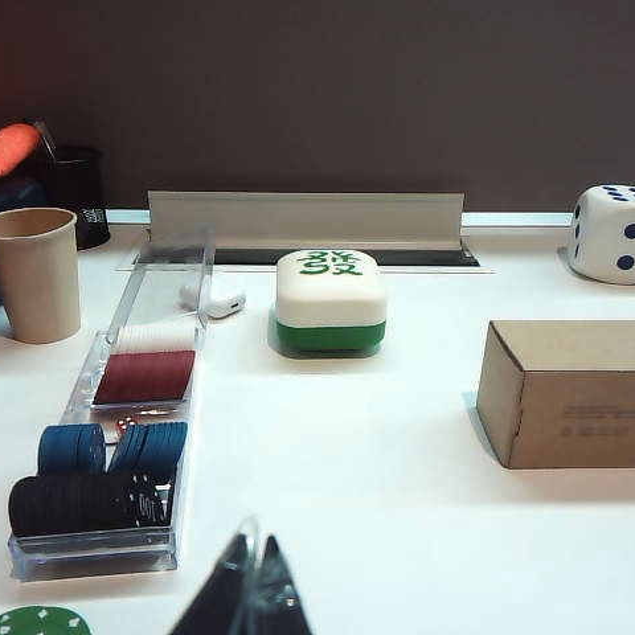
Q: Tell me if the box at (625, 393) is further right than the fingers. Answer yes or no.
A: yes
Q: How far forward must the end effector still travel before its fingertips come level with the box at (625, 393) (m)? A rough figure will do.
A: Roughly 0.21m ahead of the tips.
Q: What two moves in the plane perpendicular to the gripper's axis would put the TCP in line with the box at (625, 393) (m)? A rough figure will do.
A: The alignment correction needed for the box at (625, 393) in the gripper frame is 0.18m right and 0.12m down.
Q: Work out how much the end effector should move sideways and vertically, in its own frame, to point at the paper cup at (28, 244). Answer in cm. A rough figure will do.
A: It's 20cm left and 9cm down in the gripper's frame.
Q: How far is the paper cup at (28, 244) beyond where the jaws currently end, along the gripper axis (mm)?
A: Looks like 345mm.
